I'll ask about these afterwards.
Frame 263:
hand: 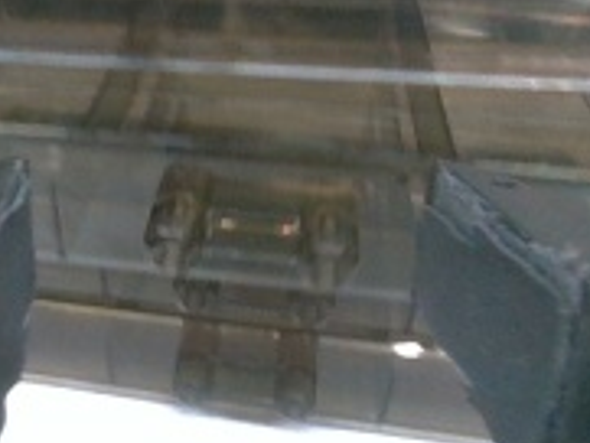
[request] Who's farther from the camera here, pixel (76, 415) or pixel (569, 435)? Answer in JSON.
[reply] {"value": "pixel (76, 415)"}
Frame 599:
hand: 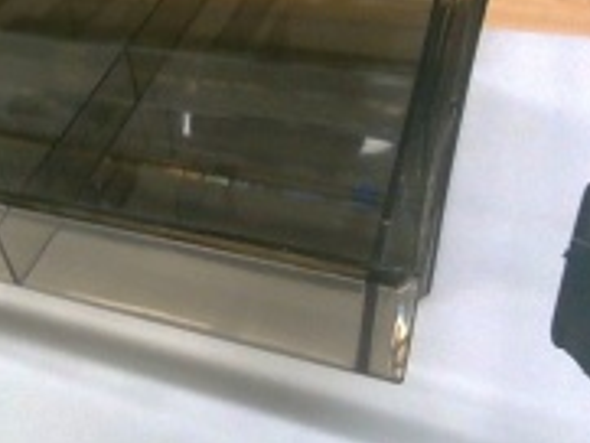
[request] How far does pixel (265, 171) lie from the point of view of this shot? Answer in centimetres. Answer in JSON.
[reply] {"value_cm": 21.0}
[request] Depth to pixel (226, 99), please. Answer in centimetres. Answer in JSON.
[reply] {"value_cm": 19.8}
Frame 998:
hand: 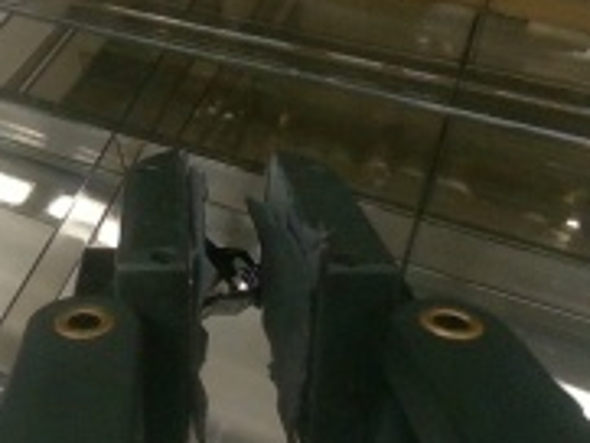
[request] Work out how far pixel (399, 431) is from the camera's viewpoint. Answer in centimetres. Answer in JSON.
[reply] {"value_cm": 7.8}
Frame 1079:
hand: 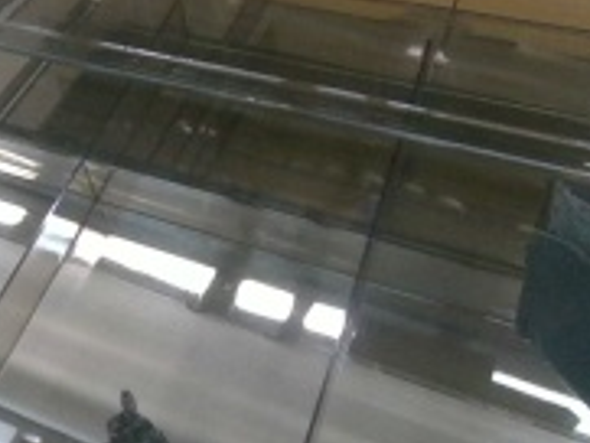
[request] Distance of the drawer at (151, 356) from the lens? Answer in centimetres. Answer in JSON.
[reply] {"value_cm": 23.3}
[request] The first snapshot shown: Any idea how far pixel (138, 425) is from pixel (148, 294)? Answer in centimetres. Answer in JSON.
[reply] {"value_cm": 4.2}
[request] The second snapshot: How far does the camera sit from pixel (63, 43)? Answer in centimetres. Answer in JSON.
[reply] {"value_cm": 19.8}
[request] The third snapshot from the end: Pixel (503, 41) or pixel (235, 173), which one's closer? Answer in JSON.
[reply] {"value": "pixel (235, 173)"}
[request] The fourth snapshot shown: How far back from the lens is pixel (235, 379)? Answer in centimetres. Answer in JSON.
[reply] {"value_cm": 23.0}
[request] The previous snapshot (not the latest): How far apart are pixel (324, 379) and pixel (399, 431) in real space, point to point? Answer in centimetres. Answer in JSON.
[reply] {"value_cm": 0.9}
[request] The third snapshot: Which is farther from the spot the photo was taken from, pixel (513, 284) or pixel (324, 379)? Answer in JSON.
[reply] {"value": "pixel (513, 284)"}
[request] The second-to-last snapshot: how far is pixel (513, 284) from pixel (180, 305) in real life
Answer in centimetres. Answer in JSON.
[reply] {"value_cm": 12.5}
